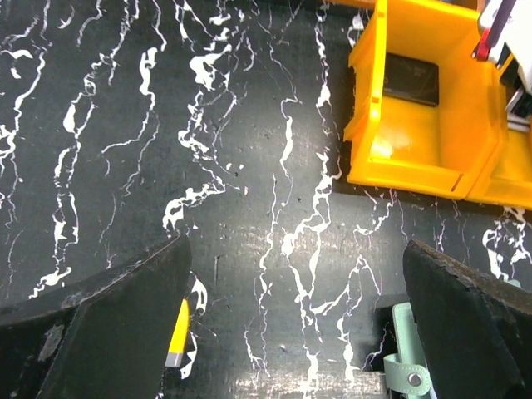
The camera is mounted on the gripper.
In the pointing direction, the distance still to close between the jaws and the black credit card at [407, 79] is 27.9 cm.
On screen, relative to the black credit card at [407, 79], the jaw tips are lower.
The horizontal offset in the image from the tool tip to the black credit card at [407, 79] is 12.2 cm to the right.
